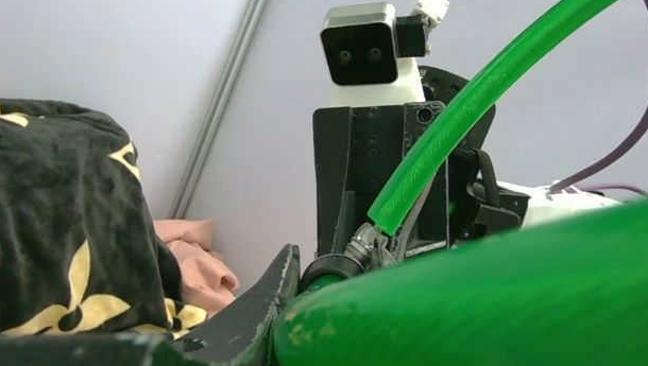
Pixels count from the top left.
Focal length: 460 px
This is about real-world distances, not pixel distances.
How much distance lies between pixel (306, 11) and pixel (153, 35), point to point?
about 31.8 cm
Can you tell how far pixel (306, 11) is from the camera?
about 97.5 cm
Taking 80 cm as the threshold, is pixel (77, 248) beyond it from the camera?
no
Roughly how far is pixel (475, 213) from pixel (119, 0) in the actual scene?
about 69.3 cm
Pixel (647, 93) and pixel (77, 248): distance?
about 86.0 cm
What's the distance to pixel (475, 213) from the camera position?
about 34.4 cm
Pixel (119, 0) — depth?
about 76.0 cm
